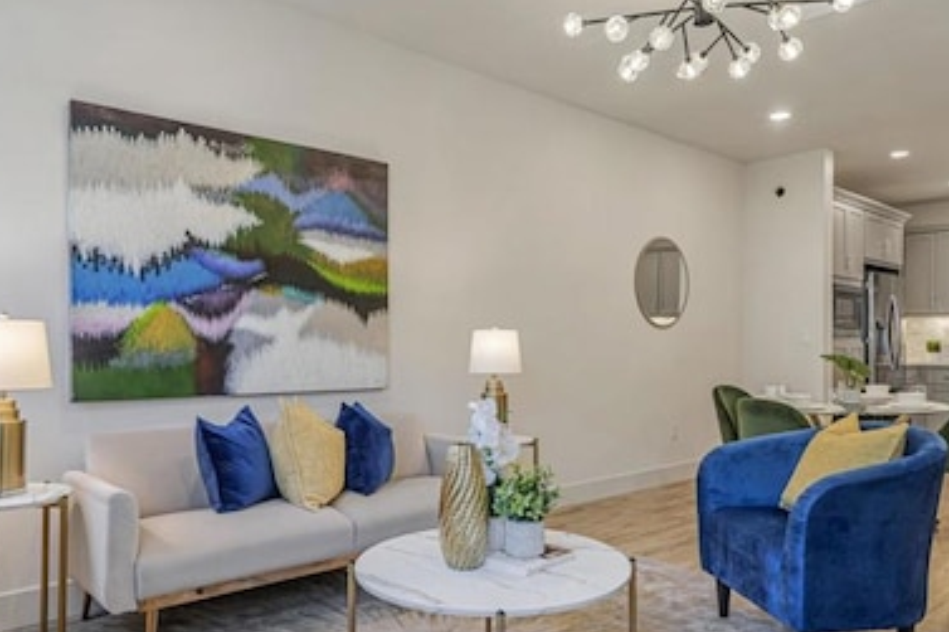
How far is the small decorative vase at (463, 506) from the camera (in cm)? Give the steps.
Edge pixels: (463, 442), (463, 571)
True span: about 39.0 cm
Span in pixels = 571 - 442 = 129 px
Focal length: about 740 px
Depth = focal length * true span / span in pixels = 740 * 39.0 / 129 = 223.7 cm
